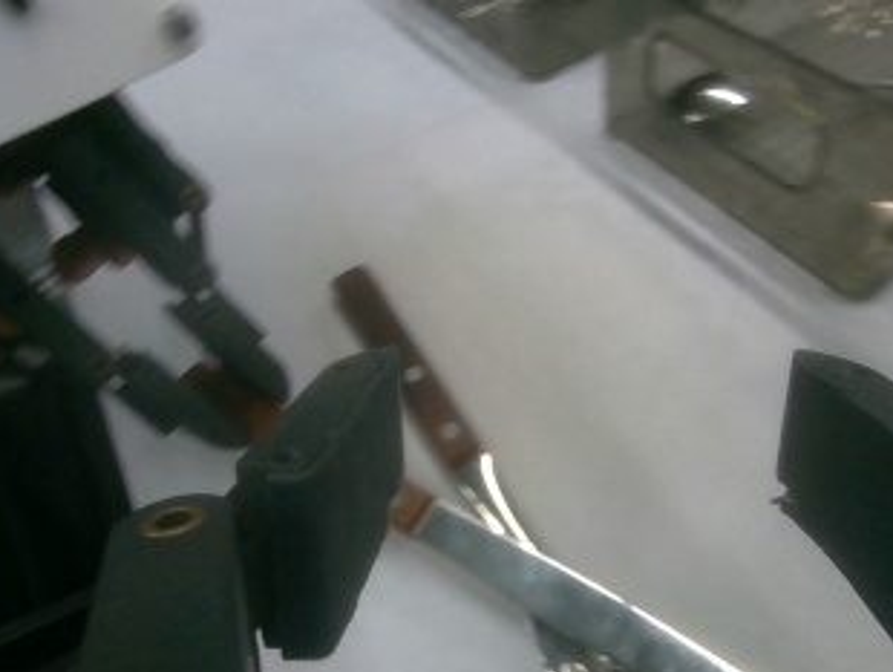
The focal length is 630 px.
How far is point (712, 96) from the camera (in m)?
0.30
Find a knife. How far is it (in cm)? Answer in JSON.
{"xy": [571, 604], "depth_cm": 17.3}
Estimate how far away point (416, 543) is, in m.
0.19
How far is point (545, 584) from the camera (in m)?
0.18
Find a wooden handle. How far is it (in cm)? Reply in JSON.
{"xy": [447, 434], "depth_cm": 20.2}
